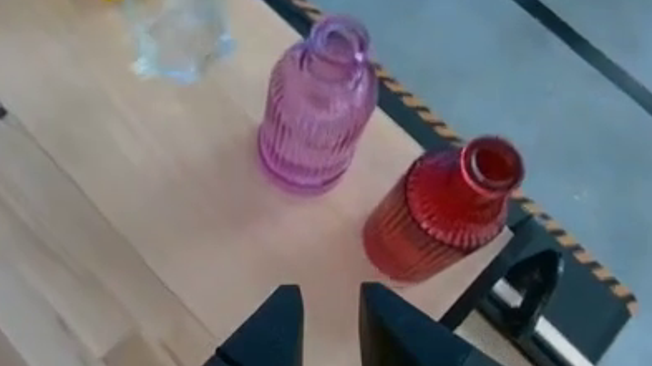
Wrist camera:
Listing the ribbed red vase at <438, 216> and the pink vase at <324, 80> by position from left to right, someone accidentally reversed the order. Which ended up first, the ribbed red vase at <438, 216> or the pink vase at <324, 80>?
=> The ribbed red vase.
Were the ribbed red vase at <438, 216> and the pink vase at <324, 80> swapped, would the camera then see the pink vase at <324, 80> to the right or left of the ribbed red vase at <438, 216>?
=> Right.
